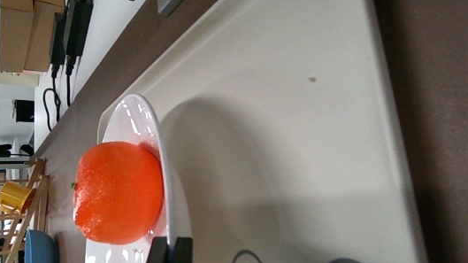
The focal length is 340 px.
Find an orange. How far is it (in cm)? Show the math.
Location: (118, 185)
Edges: (118, 142), (118, 243)
Size in the image = 243 - 142 = 101 px
Physical size ≈ 6.7 cm
Distance = focal length * physical size / size in the image = 340 * 6.7 / 101 = 22.6 cm
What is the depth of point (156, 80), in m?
0.316
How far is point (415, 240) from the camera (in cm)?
11.9
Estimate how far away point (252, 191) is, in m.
0.199
